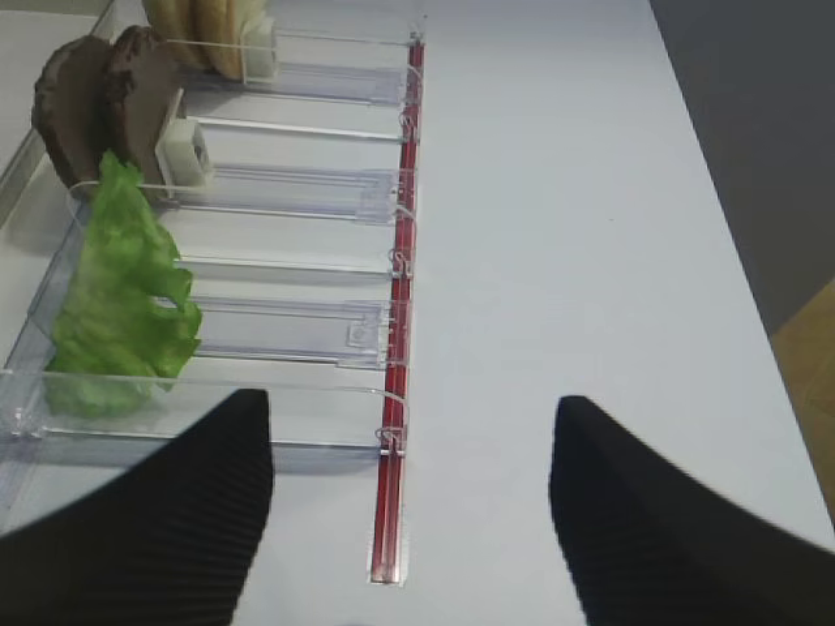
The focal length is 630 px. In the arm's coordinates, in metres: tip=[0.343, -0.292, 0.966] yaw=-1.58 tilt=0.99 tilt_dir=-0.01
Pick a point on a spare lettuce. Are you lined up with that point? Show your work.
Spare lettuce: at (121, 300)
Going straight down, the gripper lands at: (412, 596)
Offset right in the image ~ -0.124 m
Offset up in the image ~ 0.101 m
Image right, in the arm's axes = (cos(yaw), sin(yaw)) = (cos(-1.58), sin(-1.58)) = (-0.009, -1.000)
Image up, in the arm's axes = (-sin(yaw), cos(yaw)) = (1.000, -0.009)
Move = offset right * image right + offset up * image up = -0.124 * (-0.009, -1.000) + 0.101 * (1.000, -0.009) = (0.102, 0.123) m
New position = tip + move = (0.343, -0.292) + (0.102, 0.123) = (0.445, -0.169) m
Distance to move = sqrt(0.102**2 + 0.123**2) = 0.160 m
Lined up (within 0.02 m)? 0.160 >= 0.02, so no
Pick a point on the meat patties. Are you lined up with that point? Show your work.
Meat patties: at (111, 85)
Going straight down, the gripper lands at: (412, 596)
Offset right in the image ~ -0.148 m
Offset up in the image ~ 0.209 m
Image right, in the arm's axes = (cos(yaw), sin(yaw)) = (cos(-1.58), sin(-1.58)) = (-0.009, -1.000)
Image up, in the arm's axes = (-sin(yaw), cos(yaw)) = (1.000, -0.009)
Move = offset right * image right + offset up * image up = -0.148 * (-0.009, -1.000) + 0.209 * (1.000, -0.009) = (0.210, 0.146) m
New position = tip + move = (0.343, -0.292) + (0.210, 0.146) = (0.553, -0.146) m
Distance to move = sqrt(0.210**2 + 0.146**2) = 0.256 m
Lined up (within 0.02 m)? 0.256 >= 0.02, so no
